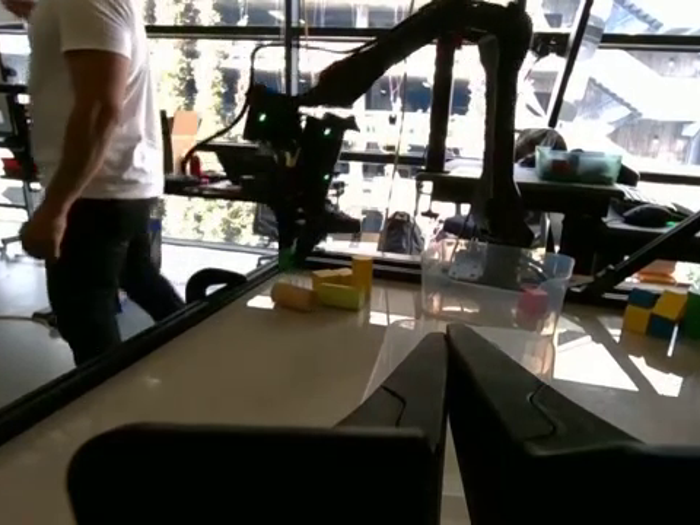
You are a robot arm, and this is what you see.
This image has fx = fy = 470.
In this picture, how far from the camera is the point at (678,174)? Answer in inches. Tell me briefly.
From where the picture was taken, the point at (678,174) is about 113.8 in away.
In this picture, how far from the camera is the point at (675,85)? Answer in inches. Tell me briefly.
From where the picture was taken, the point at (675,85) is about 110.1 in away.
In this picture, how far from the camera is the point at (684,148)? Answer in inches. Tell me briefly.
From where the picture was taken, the point at (684,148) is about 112.3 in away.
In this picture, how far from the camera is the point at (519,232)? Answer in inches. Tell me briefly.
From where the picture was taken, the point at (519,232) is about 27.1 in away.
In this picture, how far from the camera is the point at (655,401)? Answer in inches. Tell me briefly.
From where the picture was taken, the point at (655,401) is about 17.5 in away.
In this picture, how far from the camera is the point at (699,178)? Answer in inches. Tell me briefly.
From where the picture was taken, the point at (699,178) is about 112.8 in away.
